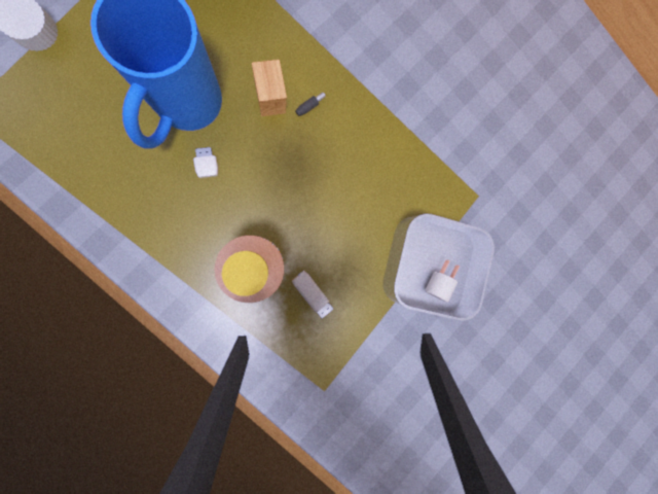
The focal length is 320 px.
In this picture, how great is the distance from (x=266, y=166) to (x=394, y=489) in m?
0.38

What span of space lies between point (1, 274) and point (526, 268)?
2.930 feet

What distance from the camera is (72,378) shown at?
552 mm

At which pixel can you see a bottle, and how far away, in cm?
(249, 269), 21.5 cm

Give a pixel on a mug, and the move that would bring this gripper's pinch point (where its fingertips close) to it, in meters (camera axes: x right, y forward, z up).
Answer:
[156, 49], offset (-0.154, 0.127, 0.219)

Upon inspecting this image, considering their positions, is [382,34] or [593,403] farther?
[593,403]

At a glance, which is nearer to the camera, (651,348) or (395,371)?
(395,371)

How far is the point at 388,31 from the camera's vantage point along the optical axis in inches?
13.79

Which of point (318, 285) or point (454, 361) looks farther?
point (454, 361)

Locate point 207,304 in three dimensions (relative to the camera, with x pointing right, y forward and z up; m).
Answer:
(-0.122, 0.323, -0.057)

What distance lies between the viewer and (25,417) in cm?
44.0

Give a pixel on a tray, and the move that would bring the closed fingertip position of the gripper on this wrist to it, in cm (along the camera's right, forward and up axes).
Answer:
(431, 258), offset (11.1, 20.2, 3.4)

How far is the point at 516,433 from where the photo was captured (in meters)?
0.38

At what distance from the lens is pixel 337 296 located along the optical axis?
34.4 centimetres

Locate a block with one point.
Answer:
(269,87)

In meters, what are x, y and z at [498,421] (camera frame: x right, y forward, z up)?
(0.198, 0.376, -0.204)

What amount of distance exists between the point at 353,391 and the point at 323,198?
0.691ft

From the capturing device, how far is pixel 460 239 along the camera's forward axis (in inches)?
14.28

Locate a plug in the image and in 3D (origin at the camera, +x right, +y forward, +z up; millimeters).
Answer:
[312, 293], at (-17, 329, -48)

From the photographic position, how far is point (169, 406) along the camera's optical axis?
69.0 centimetres

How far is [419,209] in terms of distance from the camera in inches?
14.09

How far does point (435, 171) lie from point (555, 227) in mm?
167
